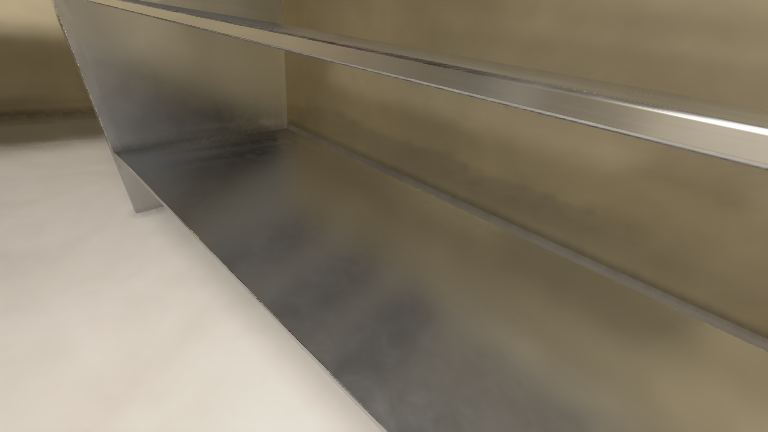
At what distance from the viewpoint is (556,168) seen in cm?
129.2

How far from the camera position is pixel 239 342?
75.0cm

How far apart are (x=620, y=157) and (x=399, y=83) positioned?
115.5 centimetres

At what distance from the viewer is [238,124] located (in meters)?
1.29

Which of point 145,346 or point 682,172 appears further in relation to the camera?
point 682,172

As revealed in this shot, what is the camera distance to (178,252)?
38.99 inches

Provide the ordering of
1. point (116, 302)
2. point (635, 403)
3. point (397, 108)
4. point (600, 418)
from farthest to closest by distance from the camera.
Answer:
point (397, 108), point (116, 302), point (635, 403), point (600, 418)

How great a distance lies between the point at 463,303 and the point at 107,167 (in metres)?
1.82

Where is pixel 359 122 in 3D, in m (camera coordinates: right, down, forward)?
(-0.172, -0.657, 1.941)

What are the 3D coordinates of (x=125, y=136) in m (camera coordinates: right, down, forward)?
(-0.938, -0.288, 1.002)

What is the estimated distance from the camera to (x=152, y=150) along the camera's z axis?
1049mm

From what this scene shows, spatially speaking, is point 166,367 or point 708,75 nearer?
point 166,367

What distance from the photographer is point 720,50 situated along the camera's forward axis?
2.930 feet

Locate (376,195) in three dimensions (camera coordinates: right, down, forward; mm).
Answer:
(-27, -75, 1006)

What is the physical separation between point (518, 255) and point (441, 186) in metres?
0.94

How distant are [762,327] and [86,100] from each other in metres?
3.90

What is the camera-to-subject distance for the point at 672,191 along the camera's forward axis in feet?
3.53

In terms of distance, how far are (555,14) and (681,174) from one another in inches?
31.01

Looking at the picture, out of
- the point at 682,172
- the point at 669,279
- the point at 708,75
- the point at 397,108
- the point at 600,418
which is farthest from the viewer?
the point at 397,108

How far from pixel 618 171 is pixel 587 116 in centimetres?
135.2

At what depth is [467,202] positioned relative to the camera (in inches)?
64.42

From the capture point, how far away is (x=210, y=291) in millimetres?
873
